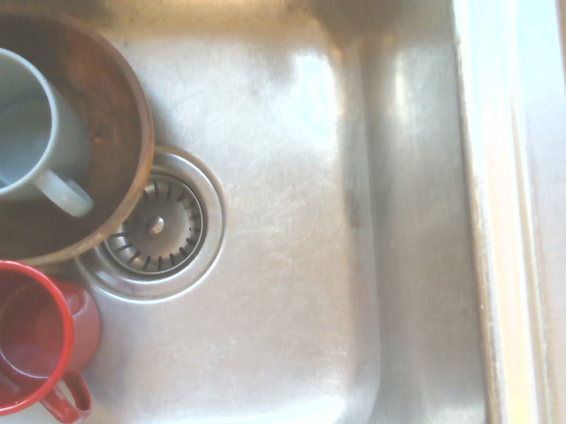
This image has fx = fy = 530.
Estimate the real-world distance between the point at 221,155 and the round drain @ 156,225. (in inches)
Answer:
approx 2.7 inches
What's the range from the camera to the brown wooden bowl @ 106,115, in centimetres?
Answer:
Close to 38.8 centimetres.
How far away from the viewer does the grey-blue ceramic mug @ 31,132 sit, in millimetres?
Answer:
385 millimetres.
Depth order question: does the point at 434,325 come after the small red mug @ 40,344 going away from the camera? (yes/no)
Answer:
No.
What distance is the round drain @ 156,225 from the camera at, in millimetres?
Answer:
Roughly 391 millimetres.
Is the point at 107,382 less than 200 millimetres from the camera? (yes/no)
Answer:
No.
